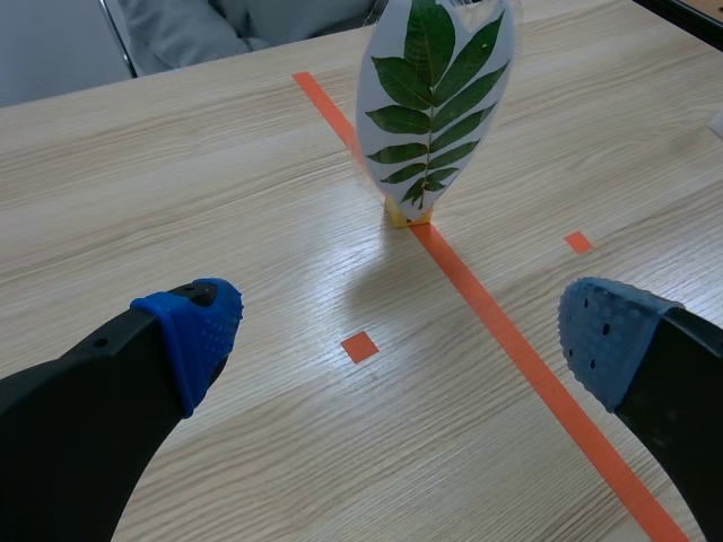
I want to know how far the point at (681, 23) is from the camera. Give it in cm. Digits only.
63.9
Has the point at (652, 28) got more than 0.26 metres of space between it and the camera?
Yes
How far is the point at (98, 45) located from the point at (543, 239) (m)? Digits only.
0.890
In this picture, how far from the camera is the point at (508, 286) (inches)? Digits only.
14.0
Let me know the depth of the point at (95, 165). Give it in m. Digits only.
0.408
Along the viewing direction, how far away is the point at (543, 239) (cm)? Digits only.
38.3
